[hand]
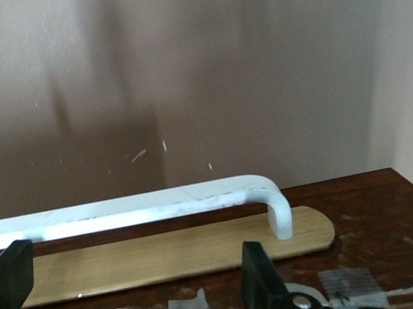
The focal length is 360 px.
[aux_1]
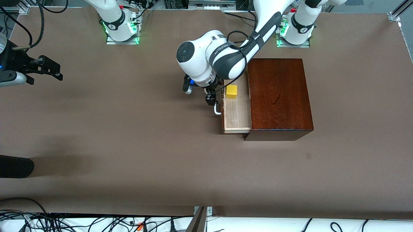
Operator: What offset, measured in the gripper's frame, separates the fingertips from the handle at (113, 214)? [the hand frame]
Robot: Left 12 millimeters, up 16 millimeters, forward 2 millimeters
